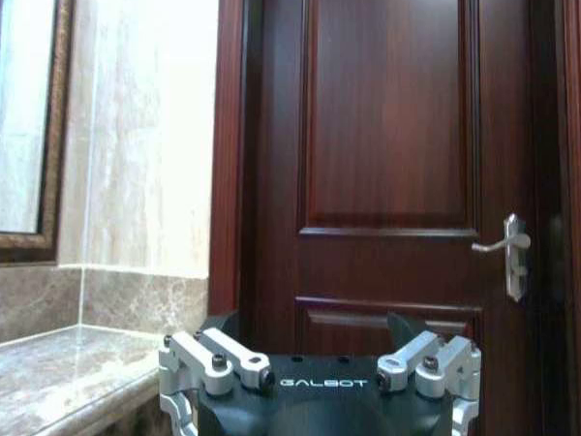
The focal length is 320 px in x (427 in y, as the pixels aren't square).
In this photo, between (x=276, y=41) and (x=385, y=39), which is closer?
(x=385, y=39)

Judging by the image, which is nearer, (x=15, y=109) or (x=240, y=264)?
(x=240, y=264)

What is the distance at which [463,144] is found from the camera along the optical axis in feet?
2.517

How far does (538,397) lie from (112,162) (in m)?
1.150

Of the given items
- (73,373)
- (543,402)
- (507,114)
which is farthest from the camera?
(507,114)

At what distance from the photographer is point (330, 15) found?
87.7 centimetres

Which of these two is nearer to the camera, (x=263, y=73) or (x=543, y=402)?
(x=543, y=402)

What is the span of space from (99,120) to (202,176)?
35.8cm

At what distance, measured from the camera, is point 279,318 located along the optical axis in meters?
0.845

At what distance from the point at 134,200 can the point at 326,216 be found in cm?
52.3

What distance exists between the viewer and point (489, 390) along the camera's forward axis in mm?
719

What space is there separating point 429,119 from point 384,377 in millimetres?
774

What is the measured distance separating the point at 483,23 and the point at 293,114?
1.673 feet

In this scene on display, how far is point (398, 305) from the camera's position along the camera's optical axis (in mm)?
774

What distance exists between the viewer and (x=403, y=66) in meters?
0.818

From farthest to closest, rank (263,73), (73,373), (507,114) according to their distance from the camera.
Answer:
(263,73), (507,114), (73,373)

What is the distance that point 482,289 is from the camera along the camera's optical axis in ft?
2.413

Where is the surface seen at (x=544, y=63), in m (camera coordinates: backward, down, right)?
(-0.691, -0.261, 0.573)

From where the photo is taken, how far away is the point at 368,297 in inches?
31.32

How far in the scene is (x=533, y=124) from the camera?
73.0cm

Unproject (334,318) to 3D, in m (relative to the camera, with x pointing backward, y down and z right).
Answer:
(-0.813, 0.194, 0.115)

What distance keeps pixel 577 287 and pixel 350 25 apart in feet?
2.256

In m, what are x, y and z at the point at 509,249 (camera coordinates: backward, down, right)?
(-0.714, 0.055, 0.509)
